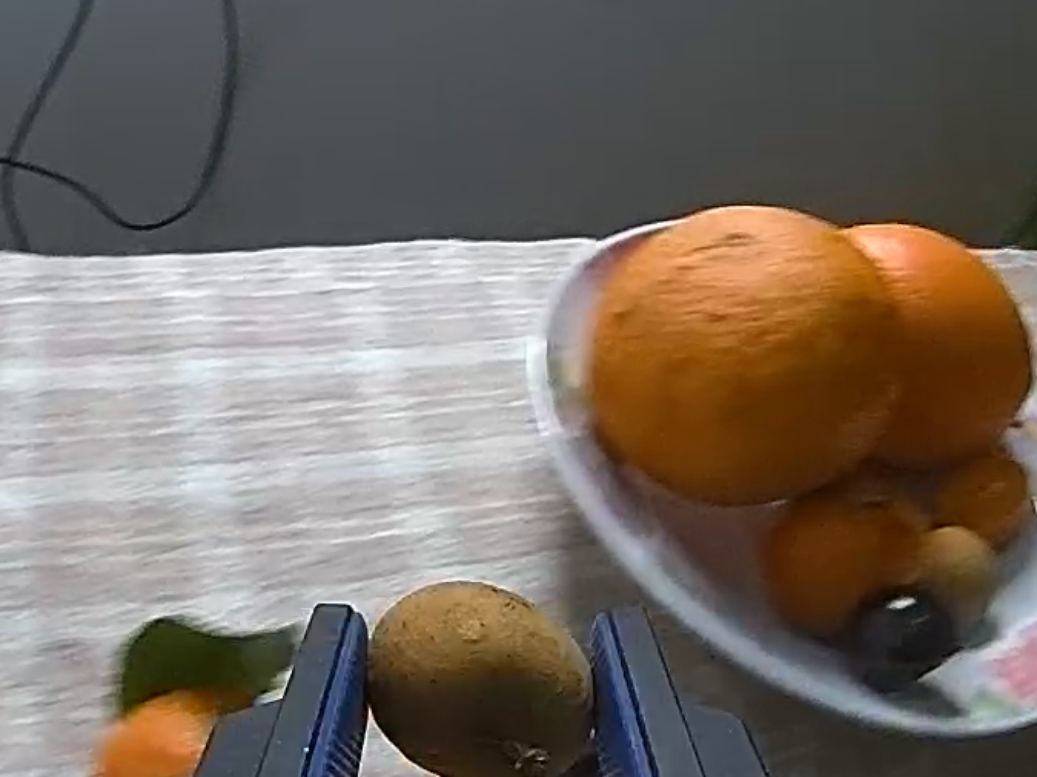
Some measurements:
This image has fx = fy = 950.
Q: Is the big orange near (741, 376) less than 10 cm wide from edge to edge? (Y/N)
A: Y
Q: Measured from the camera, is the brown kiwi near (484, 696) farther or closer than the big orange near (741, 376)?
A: closer
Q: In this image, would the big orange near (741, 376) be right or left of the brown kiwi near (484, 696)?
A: right
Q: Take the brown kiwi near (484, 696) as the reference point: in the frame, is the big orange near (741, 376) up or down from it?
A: up
